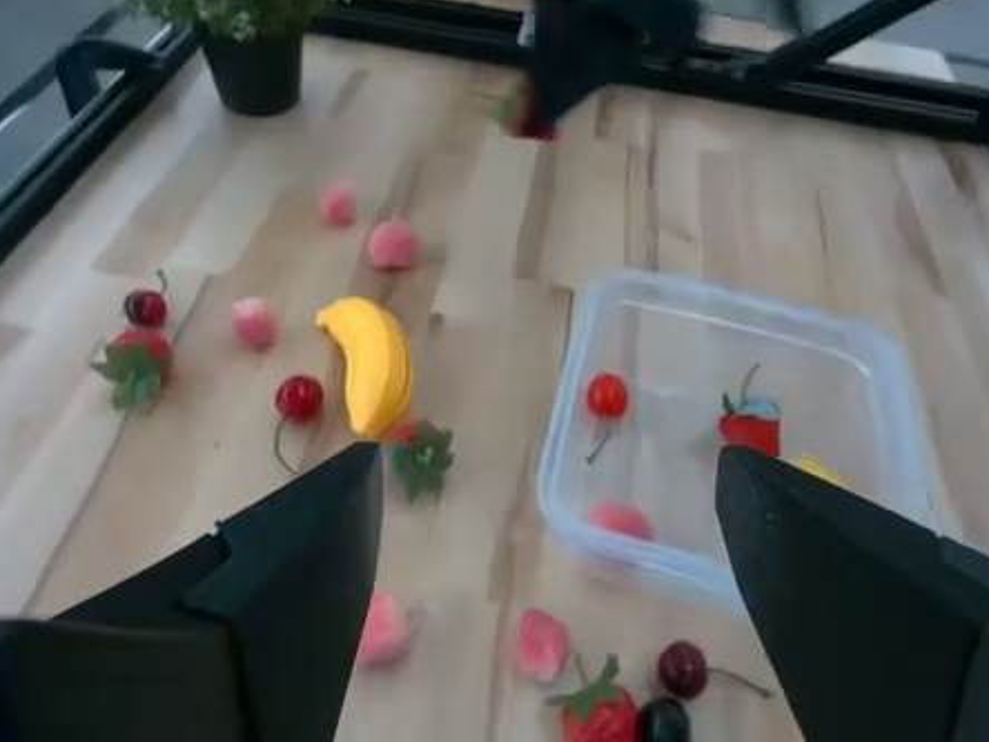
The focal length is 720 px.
A person stands opposite the camera, facing it. Is 'reach right from the strawberry seen at (136, 362)' the right advice for getting the cherry seen at (299, 393)? -> No
Which sideways nudge to the strawberry seen at (136, 362) is the risky one with the cherry seen at (299, 393) nearby, right or left from the camera's view? -> Right
